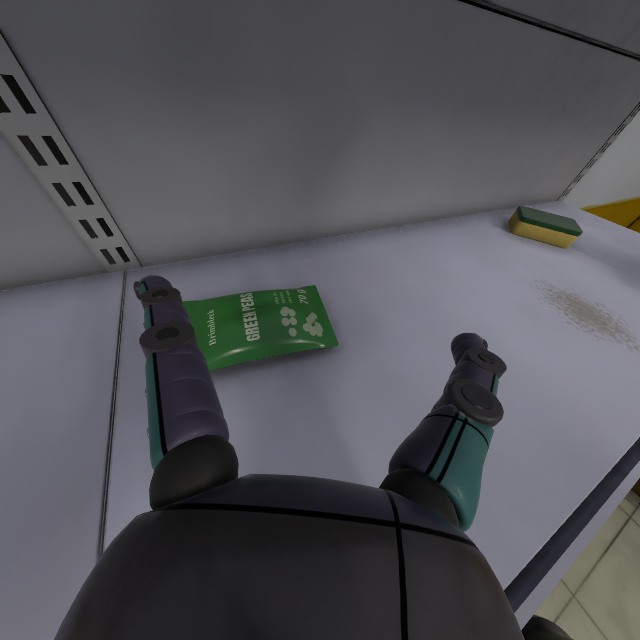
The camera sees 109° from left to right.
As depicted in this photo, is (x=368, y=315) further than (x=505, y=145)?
No

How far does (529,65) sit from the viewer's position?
0.293m

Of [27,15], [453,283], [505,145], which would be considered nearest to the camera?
[27,15]

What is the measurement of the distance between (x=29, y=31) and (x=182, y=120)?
3.24 inches

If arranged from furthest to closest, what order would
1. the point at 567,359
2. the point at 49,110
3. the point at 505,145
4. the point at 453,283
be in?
the point at 505,145 → the point at 453,283 → the point at 567,359 → the point at 49,110

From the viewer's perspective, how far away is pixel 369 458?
156 mm

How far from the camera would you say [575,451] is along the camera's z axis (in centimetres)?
17.3

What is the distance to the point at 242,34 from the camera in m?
0.175

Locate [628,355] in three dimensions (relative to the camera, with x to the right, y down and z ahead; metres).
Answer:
(0.337, 0.039, 0.245)

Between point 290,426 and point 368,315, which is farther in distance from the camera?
point 368,315

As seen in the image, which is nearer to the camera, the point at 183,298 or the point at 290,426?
the point at 290,426

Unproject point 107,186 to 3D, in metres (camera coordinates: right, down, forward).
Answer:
(-0.192, -0.120, 0.203)

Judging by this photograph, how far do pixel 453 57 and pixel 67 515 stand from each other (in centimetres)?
50.7

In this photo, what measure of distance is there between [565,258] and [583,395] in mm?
298

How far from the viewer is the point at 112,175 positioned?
19.9cm

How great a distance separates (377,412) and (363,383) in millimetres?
25

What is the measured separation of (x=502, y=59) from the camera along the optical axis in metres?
0.273

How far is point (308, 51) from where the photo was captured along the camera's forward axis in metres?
0.197

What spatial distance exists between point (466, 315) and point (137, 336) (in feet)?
1.118

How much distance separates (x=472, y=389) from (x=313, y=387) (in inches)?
5.45

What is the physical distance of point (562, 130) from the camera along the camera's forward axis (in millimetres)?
406

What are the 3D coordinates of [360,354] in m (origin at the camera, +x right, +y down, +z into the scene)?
(0.038, 0.033, 0.212)

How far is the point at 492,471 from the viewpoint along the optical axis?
0.520 feet
